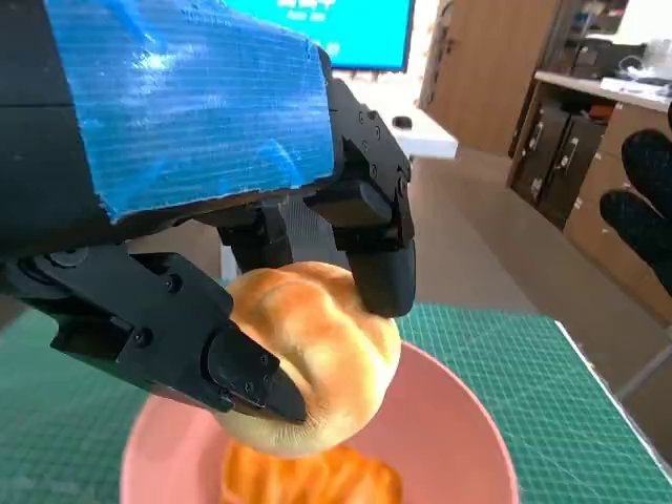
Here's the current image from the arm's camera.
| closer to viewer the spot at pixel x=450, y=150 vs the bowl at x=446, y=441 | The bowl at x=446, y=441. |
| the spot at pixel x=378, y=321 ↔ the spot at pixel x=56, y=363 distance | 324 mm. |
